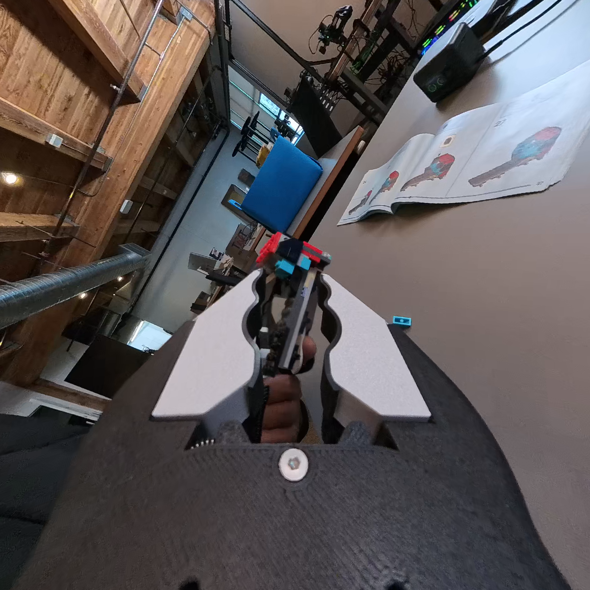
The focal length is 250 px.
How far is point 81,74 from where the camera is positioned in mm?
3042

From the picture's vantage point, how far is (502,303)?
0.18 metres

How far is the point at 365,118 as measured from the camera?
326.4 cm

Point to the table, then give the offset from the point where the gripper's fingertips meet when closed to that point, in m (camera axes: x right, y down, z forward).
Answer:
[478,351], offset (0.130, 0.054, 0.021)

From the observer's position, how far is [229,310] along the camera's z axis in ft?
0.33

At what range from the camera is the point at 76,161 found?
11.869 ft

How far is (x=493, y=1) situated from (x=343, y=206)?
1.204 feet

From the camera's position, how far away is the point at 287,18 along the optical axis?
3.20 m

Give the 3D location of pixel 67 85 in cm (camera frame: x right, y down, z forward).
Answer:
(-270.3, -249.4, 294.4)

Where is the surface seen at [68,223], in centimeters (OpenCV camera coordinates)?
(-346.0, -108.6, 377.9)

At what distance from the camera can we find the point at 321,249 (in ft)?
1.83

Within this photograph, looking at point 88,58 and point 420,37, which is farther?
point 88,58

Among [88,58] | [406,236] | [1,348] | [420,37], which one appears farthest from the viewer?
[1,348]

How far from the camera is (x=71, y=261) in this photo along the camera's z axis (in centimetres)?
410.5

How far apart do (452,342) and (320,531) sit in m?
0.19

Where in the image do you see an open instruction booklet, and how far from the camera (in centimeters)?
[463, 169], 27.3 centimeters

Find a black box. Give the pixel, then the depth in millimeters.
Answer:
(450, 70), 363 millimeters

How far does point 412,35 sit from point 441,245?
338.2 centimetres

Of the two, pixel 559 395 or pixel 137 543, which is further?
pixel 559 395

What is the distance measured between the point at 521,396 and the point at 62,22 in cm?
449.7
